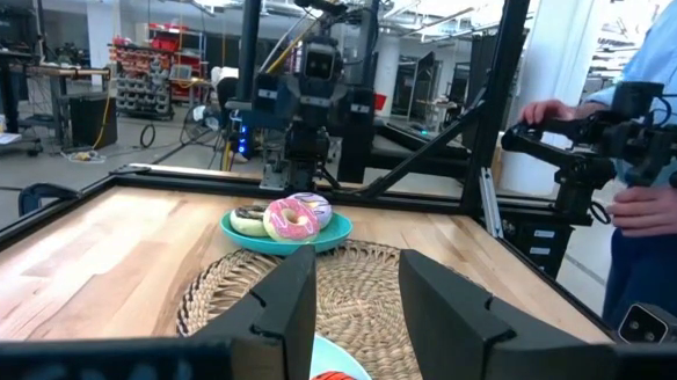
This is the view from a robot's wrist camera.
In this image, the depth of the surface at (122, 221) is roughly 450mm.
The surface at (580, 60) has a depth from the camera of 2776mm.
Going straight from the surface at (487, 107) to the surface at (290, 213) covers 401mm.
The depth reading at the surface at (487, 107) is 649mm.
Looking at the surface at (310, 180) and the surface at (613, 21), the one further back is the surface at (613, 21).
